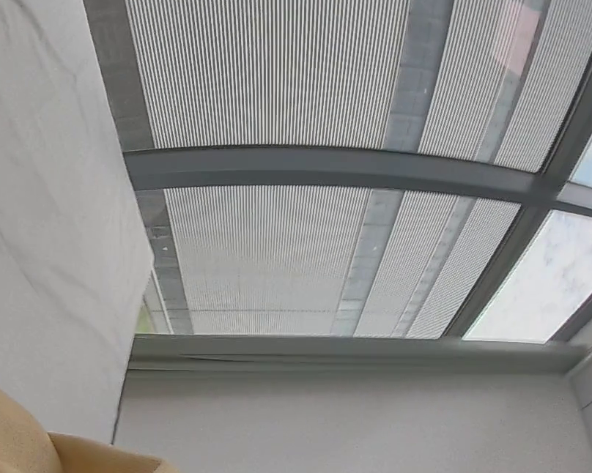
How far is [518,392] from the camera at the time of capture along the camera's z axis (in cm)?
206.4

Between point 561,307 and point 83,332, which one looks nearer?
point 83,332

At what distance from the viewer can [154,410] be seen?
67.14 inches

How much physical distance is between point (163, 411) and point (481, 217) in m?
1.765

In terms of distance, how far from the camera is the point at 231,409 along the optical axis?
1763 mm

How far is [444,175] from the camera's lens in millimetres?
1427

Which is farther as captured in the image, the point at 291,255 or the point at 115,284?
the point at 291,255

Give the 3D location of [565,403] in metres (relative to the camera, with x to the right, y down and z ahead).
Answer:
(1.778, 0.913, 2.061)

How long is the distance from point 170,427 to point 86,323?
1129mm

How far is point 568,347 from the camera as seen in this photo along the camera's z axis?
215.0 centimetres

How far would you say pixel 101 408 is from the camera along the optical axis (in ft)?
2.741

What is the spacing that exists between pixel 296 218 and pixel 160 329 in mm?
962

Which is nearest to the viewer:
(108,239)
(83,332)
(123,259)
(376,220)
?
(83,332)

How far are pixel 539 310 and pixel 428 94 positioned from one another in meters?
1.558

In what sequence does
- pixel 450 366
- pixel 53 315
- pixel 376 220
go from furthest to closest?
pixel 450 366, pixel 376 220, pixel 53 315

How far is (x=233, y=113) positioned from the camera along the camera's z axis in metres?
1.327

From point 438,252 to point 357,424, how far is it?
932 mm

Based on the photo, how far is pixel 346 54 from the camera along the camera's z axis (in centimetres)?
123.3

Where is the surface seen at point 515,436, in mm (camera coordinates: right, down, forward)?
(1314, 1032, 1858)

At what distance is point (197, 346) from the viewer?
1.824 meters

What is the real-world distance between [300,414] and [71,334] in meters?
1.377

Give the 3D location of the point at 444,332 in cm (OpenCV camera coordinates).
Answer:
(89.8, 52.3, 219.9)

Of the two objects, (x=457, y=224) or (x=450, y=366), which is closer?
(x=457, y=224)
